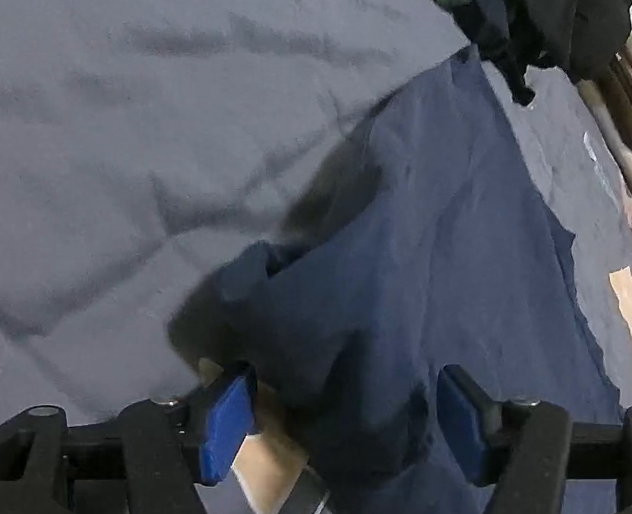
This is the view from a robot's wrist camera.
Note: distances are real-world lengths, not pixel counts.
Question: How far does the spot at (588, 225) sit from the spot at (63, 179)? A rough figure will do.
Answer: Approximately 70 cm

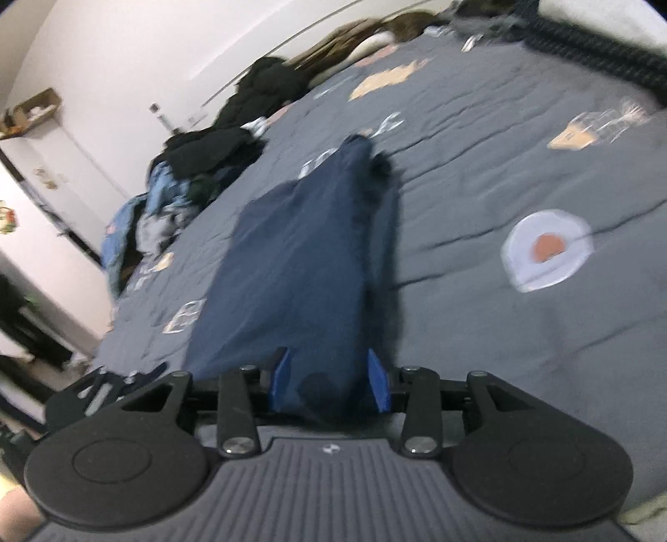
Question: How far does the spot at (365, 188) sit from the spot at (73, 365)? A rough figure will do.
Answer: Approximately 237 cm

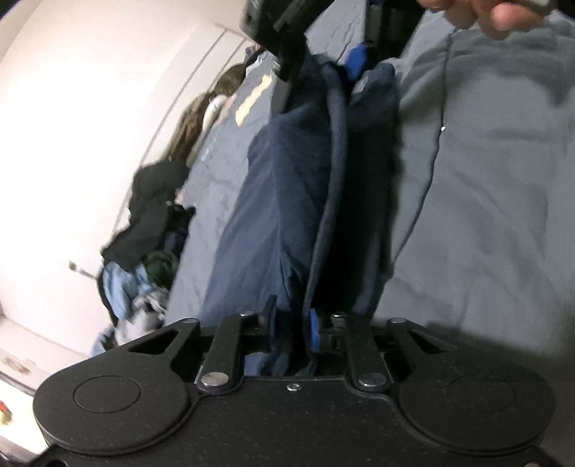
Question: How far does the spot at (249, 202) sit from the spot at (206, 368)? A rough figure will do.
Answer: Approximately 26 cm

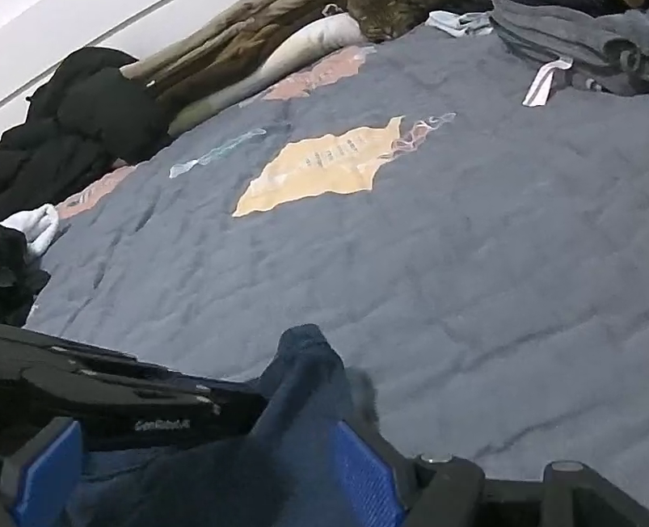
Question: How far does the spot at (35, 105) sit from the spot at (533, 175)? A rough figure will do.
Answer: Approximately 136 cm

